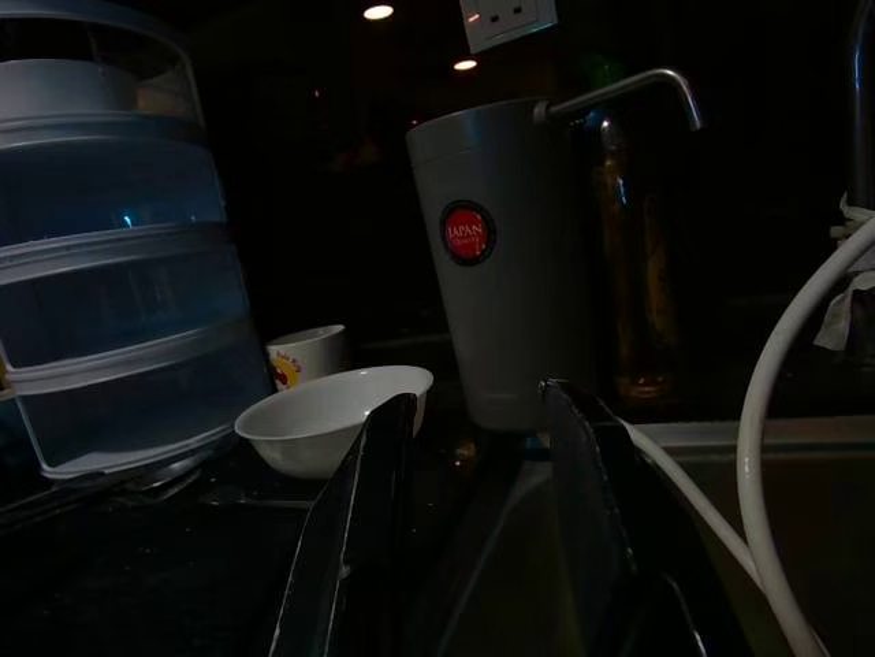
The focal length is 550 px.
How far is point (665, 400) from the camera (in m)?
0.451
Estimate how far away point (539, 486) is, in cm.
41.6
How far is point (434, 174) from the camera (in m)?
0.418
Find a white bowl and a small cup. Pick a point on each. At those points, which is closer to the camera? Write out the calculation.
White bowl: at (320, 437), depth ≈ 37.6 cm
Small cup: at (308, 355), depth ≈ 56.8 cm
Depths: 37.6 < 56.8
Closer: white bowl
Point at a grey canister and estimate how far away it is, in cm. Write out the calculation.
Position in the image: (494, 171)
Edges: (477, 107), (539, 381)
Size in pixels = √((539 - 477)² + (381 - 107)²) = 281 px
Physical size ≈ 20.8 cm
Depth = focal length · physical size / size in pixels = 550 · 20.8 / 281 = 40.7 cm
